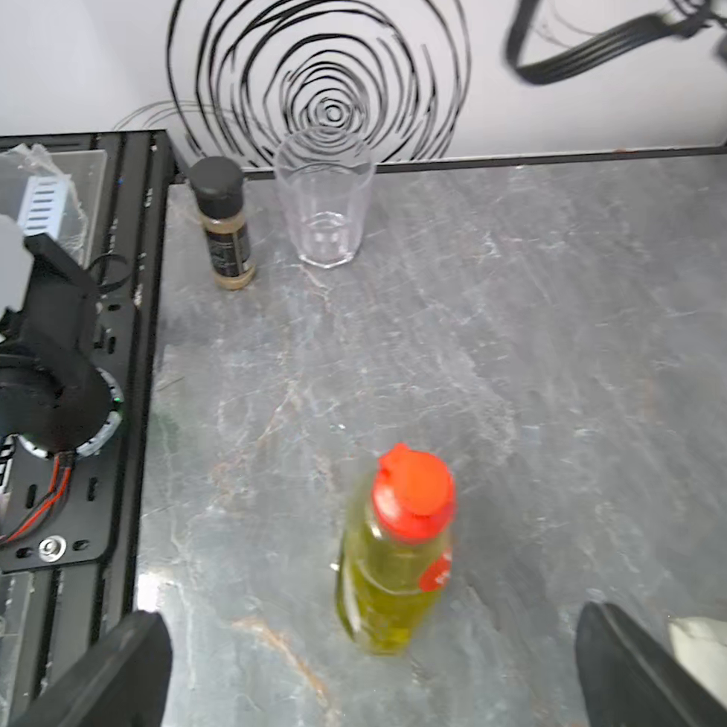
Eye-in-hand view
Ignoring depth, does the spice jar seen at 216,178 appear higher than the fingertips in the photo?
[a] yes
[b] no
[a]
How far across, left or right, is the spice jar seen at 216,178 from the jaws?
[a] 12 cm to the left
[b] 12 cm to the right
[a]
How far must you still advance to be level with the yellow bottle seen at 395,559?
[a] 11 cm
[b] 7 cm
[b]
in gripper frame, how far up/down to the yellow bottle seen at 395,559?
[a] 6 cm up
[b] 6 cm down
[b]
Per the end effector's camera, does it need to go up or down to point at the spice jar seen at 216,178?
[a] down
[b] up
[b]
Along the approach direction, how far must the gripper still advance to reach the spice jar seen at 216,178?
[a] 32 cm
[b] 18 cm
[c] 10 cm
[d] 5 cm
[a]
